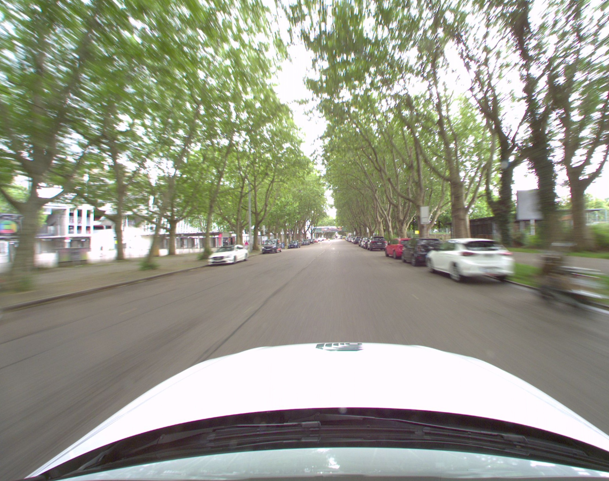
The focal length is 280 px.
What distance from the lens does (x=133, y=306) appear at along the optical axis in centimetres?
780

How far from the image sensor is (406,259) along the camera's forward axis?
52.8 ft

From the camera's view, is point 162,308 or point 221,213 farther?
point 221,213

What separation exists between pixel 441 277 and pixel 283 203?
4265 cm

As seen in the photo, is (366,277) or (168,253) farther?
(168,253)

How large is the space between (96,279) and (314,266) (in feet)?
33.3

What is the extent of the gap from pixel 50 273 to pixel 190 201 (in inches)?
730

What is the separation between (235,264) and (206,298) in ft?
43.0

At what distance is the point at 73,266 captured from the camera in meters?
22.4

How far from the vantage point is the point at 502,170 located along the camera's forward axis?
2181 cm

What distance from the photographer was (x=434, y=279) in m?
9.33

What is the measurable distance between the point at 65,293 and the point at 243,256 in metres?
12.9

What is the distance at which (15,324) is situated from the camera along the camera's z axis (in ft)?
22.8

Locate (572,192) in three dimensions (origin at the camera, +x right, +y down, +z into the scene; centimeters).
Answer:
(1562, -273, 1479)

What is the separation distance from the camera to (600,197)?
7039 centimetres

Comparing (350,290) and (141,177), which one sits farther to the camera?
(141,177)

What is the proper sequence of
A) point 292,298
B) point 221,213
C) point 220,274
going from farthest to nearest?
point 221,213, point 220,274, point 292,298

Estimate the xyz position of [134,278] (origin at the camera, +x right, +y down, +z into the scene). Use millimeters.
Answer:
(-7999, 1783, 14616)

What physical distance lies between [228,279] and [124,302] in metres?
3.91

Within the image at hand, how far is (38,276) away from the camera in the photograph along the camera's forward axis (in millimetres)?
11830

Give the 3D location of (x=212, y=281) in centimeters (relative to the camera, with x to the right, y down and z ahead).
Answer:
(-361, 161, 1193)

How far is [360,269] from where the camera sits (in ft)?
43.7

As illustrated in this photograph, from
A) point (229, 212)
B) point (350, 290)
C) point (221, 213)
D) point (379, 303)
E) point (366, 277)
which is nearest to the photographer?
point (379, 303)
